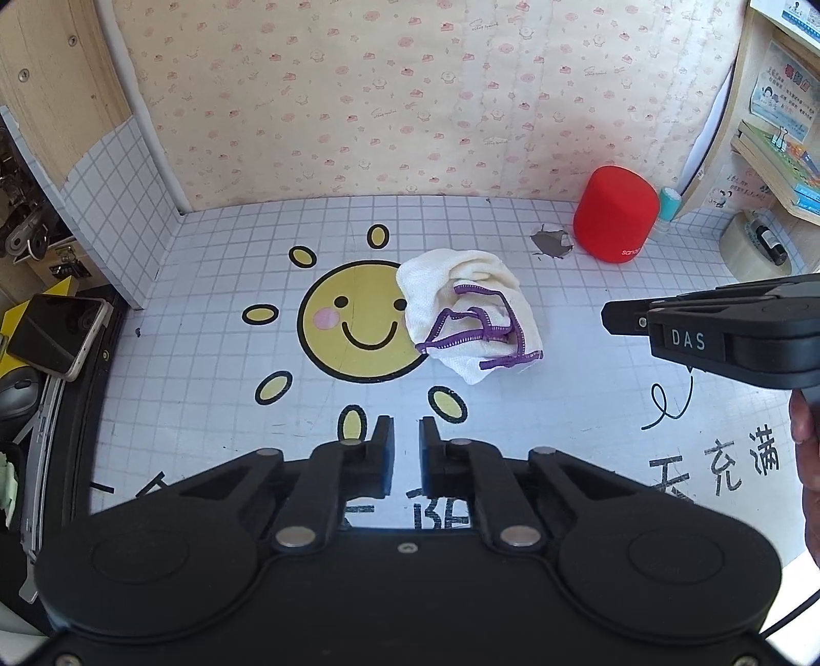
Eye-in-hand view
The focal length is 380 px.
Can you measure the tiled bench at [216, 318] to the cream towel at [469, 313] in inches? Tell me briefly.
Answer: Close to 8.6 in.
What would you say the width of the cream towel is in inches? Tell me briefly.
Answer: Just about 3.6 in.
